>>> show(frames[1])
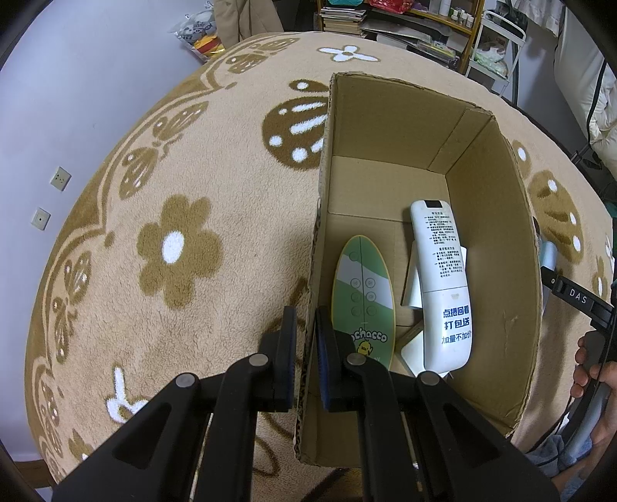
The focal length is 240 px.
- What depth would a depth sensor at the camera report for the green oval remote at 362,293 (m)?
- About 0.194 m.
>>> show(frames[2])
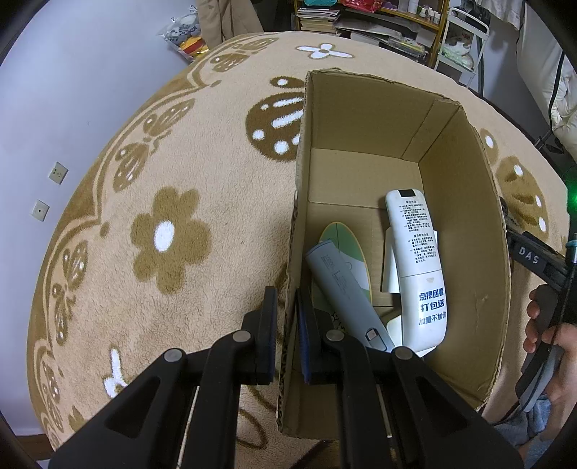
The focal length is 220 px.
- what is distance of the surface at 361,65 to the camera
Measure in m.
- About 0.294 m.
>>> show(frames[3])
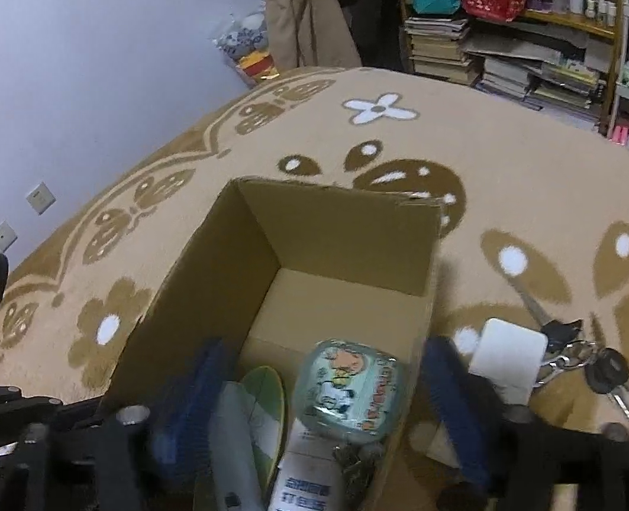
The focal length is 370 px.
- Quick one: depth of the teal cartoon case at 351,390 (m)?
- About 0.177 m.
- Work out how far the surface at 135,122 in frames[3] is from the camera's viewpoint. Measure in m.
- About 1.128 m.
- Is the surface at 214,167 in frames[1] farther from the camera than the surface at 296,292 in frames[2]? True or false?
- True.
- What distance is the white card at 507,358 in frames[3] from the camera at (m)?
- About 0.216 m.
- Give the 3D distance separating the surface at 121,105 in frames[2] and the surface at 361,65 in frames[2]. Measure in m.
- About 1.111 m.
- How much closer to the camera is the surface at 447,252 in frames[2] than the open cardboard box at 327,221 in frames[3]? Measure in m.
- 0.078 m.
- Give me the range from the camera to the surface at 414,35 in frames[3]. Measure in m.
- About 0.980 m.
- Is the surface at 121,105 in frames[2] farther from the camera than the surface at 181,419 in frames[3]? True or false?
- True.
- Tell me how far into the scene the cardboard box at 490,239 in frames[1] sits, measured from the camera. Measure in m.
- About 0.151 m.
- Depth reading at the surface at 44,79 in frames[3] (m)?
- About 0.834 m.
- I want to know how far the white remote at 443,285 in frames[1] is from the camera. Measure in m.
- About 0.156 m.
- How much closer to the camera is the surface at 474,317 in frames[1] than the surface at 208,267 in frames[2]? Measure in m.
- 0.050 m.
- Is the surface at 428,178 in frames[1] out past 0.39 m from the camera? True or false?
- False.
